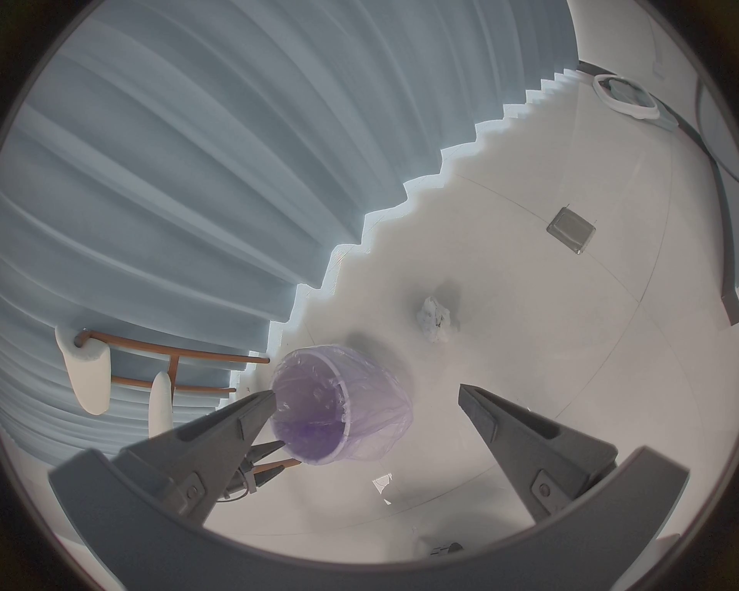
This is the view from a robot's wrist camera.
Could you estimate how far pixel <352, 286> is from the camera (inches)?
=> roughly 27.6 in
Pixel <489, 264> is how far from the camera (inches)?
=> roughly 19.2 in
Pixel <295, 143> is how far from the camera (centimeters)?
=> roughly 41.3 cm
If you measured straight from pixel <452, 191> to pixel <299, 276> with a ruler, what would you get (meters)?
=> roughly 0.604 m
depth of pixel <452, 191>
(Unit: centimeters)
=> roughly 62.0 cm
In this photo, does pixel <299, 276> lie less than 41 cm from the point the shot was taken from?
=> no
